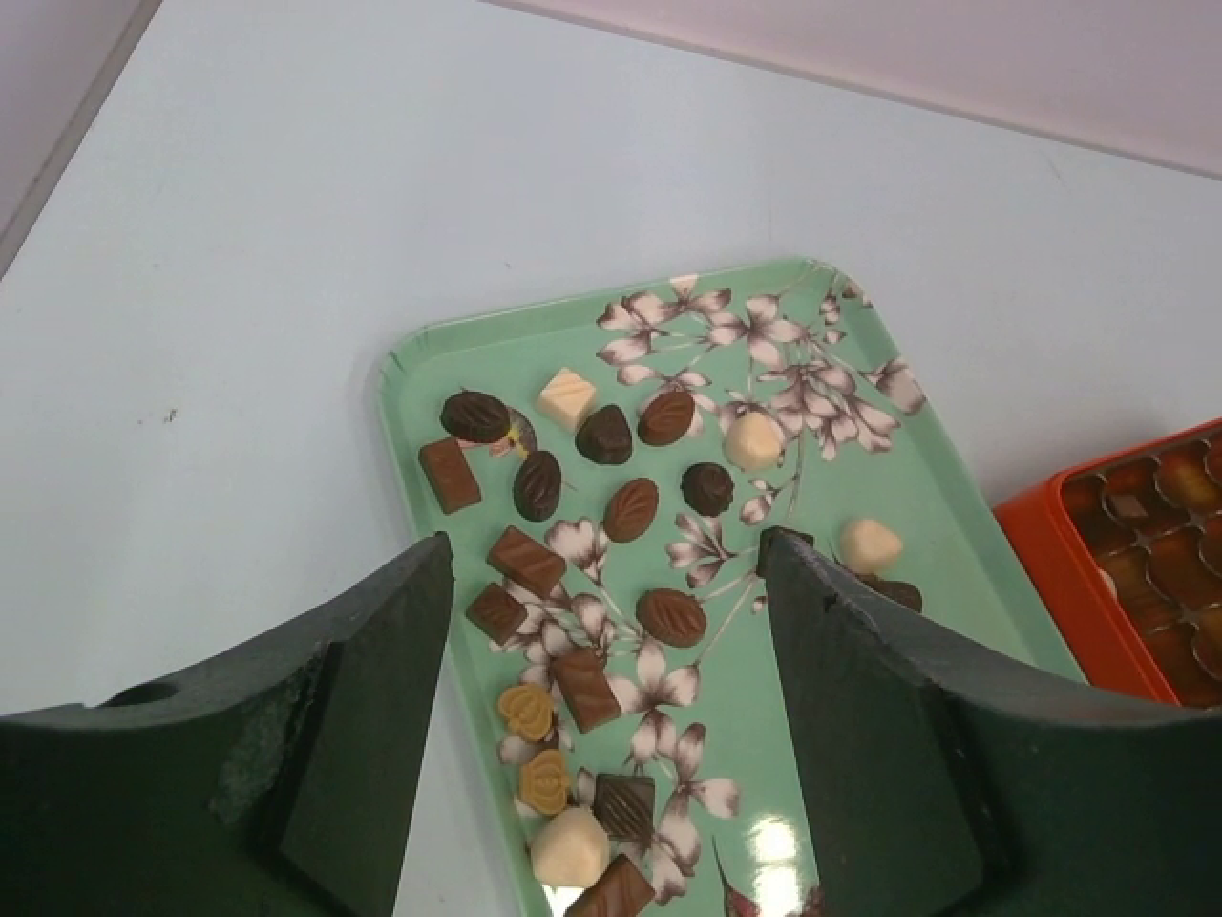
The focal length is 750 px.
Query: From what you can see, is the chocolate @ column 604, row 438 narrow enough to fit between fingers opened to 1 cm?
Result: No.
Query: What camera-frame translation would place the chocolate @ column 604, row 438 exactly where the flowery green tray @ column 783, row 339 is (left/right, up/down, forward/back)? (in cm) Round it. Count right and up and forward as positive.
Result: 11, 6, 7
